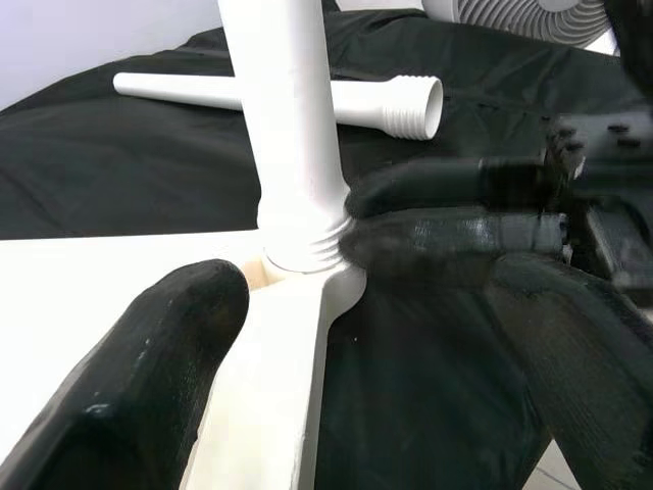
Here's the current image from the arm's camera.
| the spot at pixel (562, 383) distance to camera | 0.07 metres |
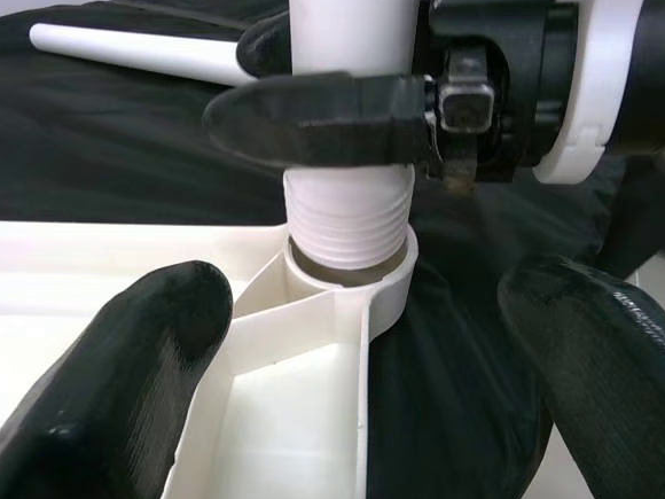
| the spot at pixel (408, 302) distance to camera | 0.21 metres |
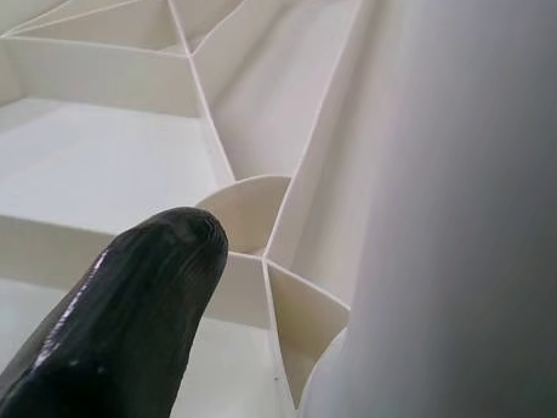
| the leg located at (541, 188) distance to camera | 0.05 metres |
